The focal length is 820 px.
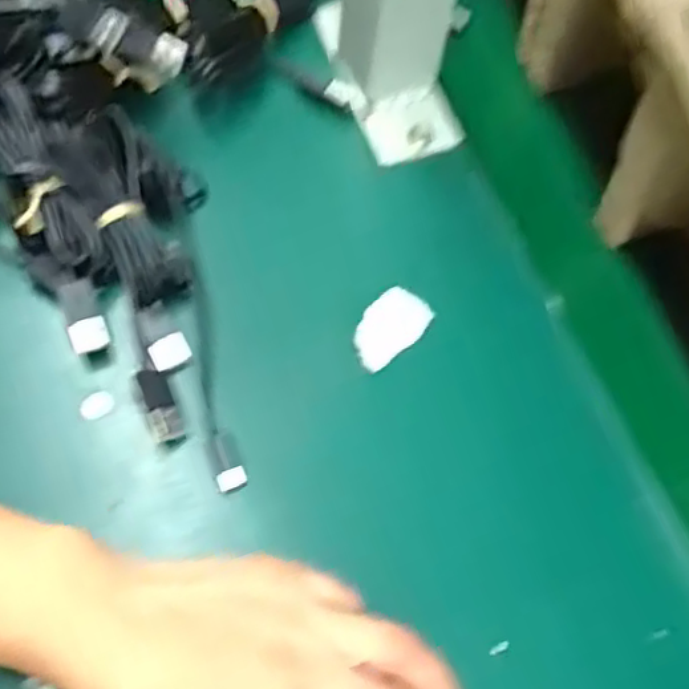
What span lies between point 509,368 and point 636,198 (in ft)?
0.29

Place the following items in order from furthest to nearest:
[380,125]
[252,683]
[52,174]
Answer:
1. [380,125]
2. [52,174]
3. [252,683]

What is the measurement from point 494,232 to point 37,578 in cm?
26.6

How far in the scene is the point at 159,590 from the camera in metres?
0.27

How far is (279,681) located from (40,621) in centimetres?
8.2

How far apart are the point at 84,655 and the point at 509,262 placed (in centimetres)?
26.6

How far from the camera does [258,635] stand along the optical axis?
0.27m

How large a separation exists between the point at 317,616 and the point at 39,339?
7.08 inches

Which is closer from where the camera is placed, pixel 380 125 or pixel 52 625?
pixel 52 625

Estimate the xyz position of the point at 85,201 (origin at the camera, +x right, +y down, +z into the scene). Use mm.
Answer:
(-109, -59, 351)

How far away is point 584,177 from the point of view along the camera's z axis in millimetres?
441

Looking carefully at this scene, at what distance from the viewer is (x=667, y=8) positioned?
0.32 m

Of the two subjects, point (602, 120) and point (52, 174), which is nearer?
point (52, 174)

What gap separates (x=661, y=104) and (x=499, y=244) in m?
0.09

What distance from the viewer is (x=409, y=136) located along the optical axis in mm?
414

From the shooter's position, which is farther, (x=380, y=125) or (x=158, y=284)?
(x=380, y=125)

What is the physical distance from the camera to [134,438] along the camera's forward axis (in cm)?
33.8

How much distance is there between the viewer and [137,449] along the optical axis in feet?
1.10

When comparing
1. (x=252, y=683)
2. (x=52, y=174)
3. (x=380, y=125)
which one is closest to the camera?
(x=252, y=683)

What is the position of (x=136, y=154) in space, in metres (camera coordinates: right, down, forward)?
(-0.093, -0.082, 0.374)

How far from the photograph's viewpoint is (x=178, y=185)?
0.38 m

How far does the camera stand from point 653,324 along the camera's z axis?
0.42 m

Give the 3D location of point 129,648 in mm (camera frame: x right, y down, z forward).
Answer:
(-72, 101, 259)
